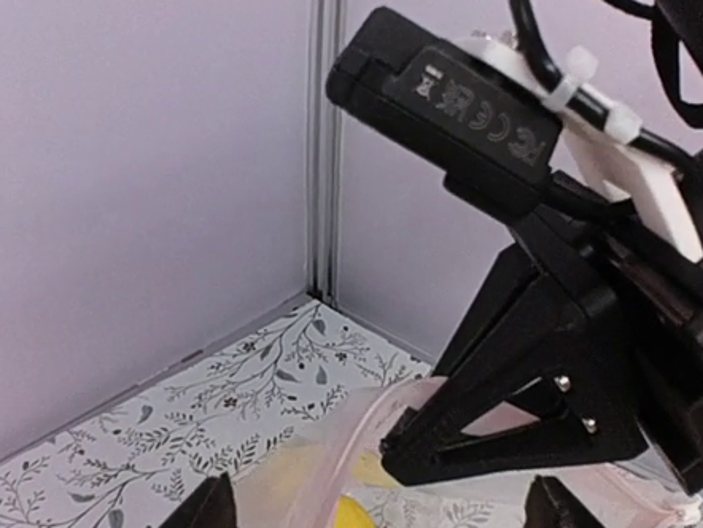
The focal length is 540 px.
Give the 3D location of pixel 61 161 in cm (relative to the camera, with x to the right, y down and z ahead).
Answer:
(-25.7, -8.7, 42.8)

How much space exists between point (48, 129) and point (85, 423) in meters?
0.30

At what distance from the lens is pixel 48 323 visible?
18.57 inches

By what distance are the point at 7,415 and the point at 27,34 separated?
1.187 feet

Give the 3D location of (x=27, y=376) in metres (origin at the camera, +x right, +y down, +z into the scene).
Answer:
(-0.322, 0.115, 0.470)

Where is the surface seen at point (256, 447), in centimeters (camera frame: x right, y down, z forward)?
(-9.3, 17.9, 50.4)

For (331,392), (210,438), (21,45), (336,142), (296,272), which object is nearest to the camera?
(21,45)

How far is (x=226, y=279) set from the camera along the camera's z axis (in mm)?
639

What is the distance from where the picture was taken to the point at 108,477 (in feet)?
1.49

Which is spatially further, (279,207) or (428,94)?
(279,207)

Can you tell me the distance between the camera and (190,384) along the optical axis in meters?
0.57

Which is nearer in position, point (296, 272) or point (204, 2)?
point (204, 2)

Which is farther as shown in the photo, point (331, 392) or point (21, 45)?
point (331, 392)

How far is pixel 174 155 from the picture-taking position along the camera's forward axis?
51.9 centimetres

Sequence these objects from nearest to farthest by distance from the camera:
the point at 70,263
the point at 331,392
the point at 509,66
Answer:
the point at 509,66
the point at 70,263
the point at 331,392

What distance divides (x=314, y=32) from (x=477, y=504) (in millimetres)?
531

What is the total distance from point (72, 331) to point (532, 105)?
20.30 inches

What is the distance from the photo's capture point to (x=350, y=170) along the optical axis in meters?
0.67

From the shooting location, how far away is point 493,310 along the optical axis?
0.15m

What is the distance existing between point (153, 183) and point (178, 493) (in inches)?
11.71

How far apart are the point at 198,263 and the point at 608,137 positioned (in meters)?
0.55

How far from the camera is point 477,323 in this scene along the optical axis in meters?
0.15

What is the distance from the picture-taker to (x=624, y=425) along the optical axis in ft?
0.45
